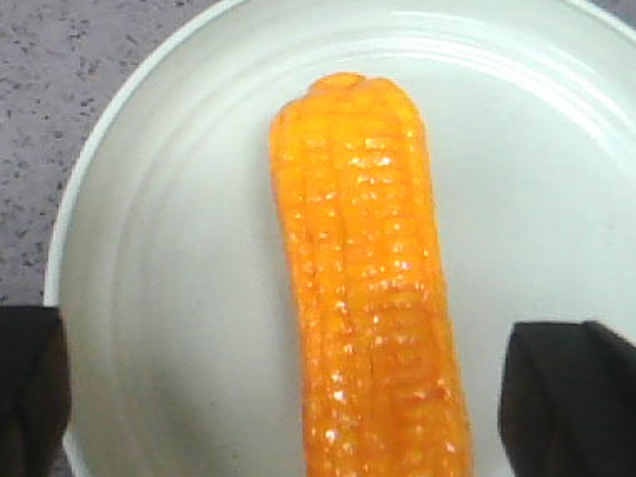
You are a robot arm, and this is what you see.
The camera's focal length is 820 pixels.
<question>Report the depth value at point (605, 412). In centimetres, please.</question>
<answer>9.3 centimetres</answer>
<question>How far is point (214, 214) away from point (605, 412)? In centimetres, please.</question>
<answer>15.7 centimetres</answer>
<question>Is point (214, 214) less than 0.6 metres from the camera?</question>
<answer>yes</answer>
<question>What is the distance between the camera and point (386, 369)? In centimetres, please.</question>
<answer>19.7 centimetres</answer>
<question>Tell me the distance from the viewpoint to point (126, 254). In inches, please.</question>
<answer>8.8 inches</answer>
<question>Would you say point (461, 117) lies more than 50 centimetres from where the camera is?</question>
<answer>no</answer>
